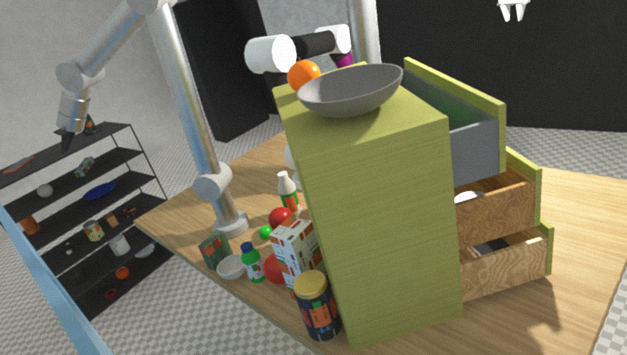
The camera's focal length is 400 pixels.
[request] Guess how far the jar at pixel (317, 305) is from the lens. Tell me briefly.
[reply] 769 mm from the camera.
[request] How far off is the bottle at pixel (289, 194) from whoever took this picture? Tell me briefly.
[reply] It's about 1206 mm away.
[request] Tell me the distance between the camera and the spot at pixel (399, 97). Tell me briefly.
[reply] Its depth is about 710 mm.
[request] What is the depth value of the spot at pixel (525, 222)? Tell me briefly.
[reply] It's roughly 743 mm from the lens.
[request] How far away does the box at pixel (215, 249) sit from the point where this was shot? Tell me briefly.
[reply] Maybe 1102 mm.
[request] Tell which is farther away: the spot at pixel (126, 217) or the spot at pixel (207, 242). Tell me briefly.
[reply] The spot at pixel (126, 217) is the farther one.
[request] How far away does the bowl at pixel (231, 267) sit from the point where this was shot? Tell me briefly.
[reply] 1097 mm or so.
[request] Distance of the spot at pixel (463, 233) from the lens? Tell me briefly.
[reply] Somewhere near 728 mm.
